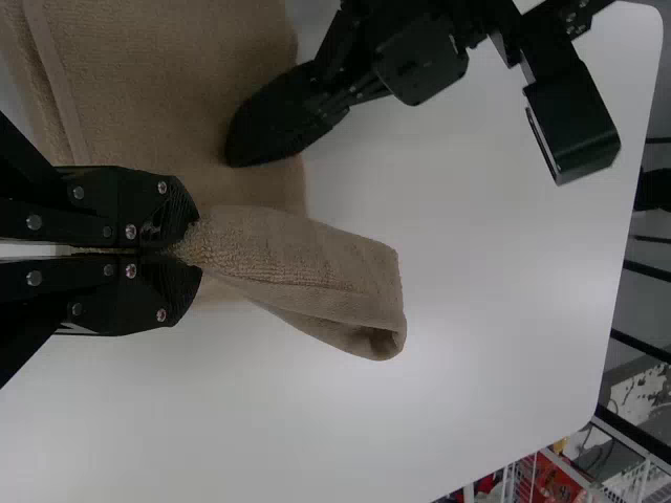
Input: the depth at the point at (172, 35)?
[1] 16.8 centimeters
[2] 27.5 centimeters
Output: 2
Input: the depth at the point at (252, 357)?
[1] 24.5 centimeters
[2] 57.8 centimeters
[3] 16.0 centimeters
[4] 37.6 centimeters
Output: 4
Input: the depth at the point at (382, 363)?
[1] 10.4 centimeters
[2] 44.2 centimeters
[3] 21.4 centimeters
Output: 2
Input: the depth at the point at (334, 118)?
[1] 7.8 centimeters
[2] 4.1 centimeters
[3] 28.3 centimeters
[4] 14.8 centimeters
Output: 3
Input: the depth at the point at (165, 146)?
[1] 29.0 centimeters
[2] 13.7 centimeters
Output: 1
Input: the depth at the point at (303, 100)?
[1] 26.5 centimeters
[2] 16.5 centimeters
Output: 1
